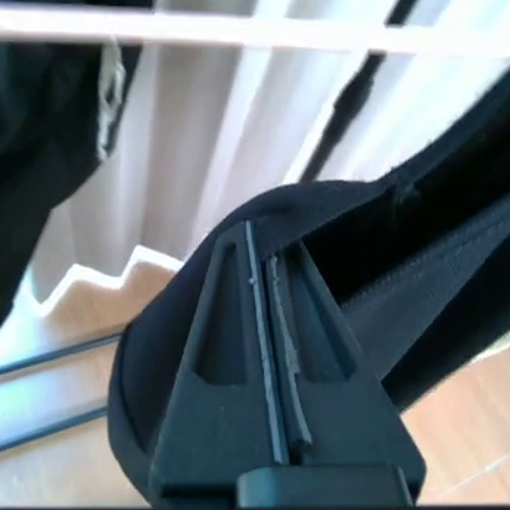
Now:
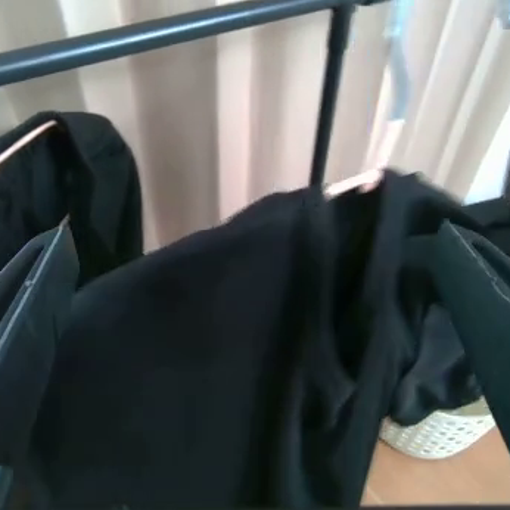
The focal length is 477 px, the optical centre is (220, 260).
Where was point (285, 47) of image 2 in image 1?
out of view
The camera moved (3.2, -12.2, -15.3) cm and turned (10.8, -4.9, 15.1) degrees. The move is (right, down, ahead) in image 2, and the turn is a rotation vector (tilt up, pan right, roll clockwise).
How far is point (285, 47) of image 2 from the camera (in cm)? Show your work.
Match in image 1: out of view, so can't triangulate
Estimated depth ≈ 72.3 cm
